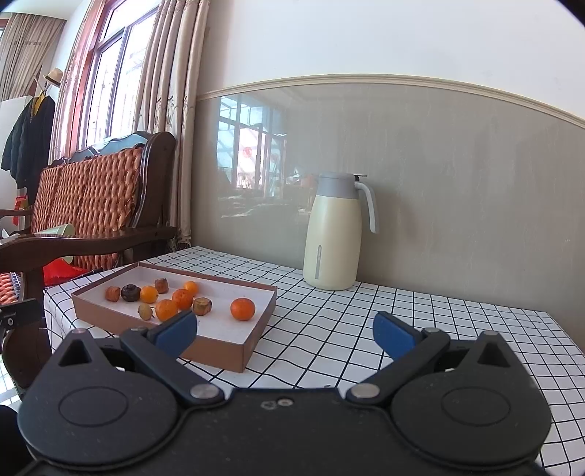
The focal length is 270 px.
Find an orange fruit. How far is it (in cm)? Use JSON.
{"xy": [242, 308], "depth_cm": 45.2}
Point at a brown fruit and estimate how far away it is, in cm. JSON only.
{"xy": [202, 304], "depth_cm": 45.5}
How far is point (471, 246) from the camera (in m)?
0.583
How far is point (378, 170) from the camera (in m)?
0.662
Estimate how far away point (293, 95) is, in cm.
72.2
